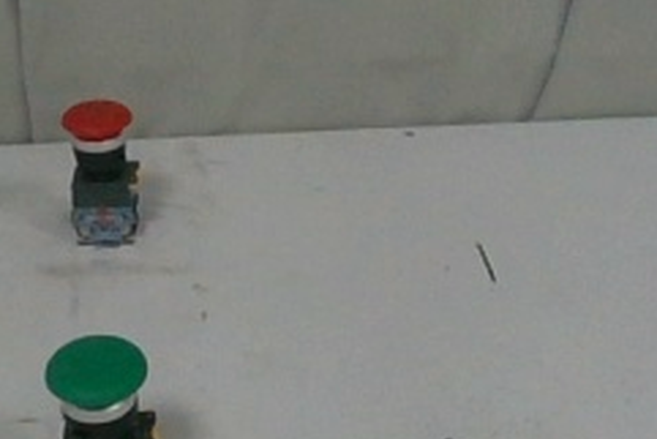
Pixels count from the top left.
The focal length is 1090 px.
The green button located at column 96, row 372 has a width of 3.7 cm.
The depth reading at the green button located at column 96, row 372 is 41.3 cm.
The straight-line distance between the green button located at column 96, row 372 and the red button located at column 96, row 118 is 20.7 cm.
